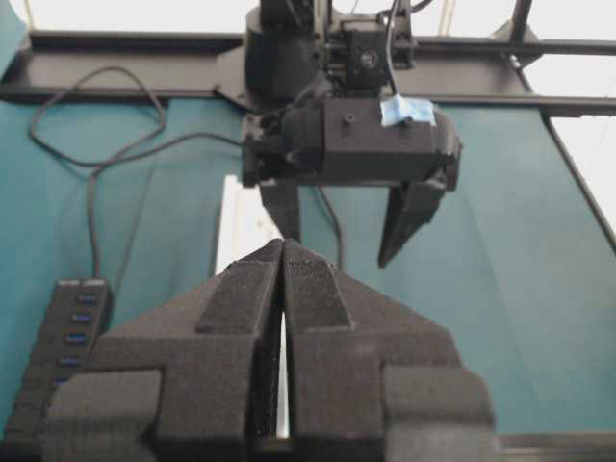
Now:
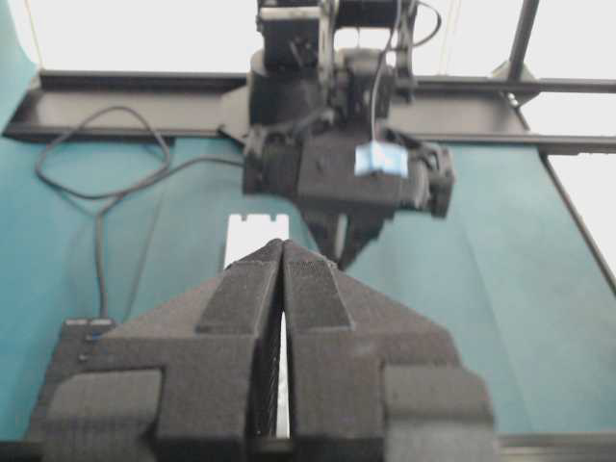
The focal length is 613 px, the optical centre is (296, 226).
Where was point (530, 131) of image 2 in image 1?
[533, 92]
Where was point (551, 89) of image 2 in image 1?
[554, 50]
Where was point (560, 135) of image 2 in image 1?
[563, 96]
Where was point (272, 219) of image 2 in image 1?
hidden
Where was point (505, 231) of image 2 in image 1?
[506, 193]
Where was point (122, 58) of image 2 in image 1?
[116, 21]
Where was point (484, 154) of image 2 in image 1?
[485, 116]
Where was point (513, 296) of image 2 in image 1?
[513, 258]
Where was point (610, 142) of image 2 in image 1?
[614, 104]
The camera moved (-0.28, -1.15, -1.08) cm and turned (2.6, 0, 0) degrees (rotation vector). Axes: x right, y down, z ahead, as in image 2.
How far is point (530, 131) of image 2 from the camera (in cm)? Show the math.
Same point in image 1: (533, 92)
Lens distortion: small
With the camera's turn undone = (533, 92) rotated by (-2.6, 0, 0) degrees = (531, 121)
Parallax in y = 121 − 131 = -10 px
Pixels from centre = 121 − 226 = -105 px
Depth = (focal length × move down − pixels from centre × move ahead) ÷ parallax = (613 × (-1.15) − (-105) × (-1.08)) ÷ (-10) = (-704.95 − 113.4) ÷ (-10) = -818.35 ÷ (-10) = 81.8 cm
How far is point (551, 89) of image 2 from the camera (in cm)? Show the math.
Same point in image 1: (554, 50)
Lens distortion: small
With the camera's turn undone = (554, 50) rotated by (-2.6, 0, 0) degrees = (551, 80)
Parallax in y = 80 − 89 = -9 px, too small to triangulate
Depth by eye ≈ 89.7 cm
